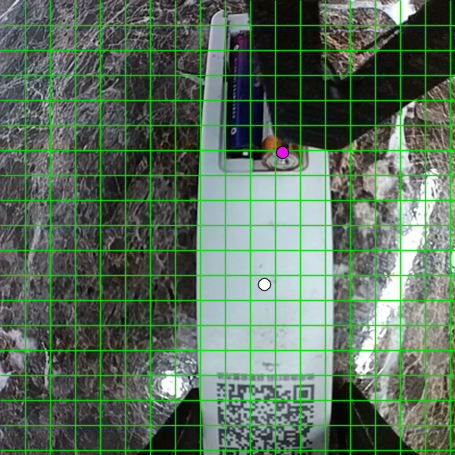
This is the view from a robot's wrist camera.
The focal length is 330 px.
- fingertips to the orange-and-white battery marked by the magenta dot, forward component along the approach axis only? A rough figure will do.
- ~18mm
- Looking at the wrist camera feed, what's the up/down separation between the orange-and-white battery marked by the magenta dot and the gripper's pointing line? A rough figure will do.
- 72mm up
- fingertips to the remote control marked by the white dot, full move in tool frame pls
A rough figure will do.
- 3mm left; 42mm up; 5mm forward
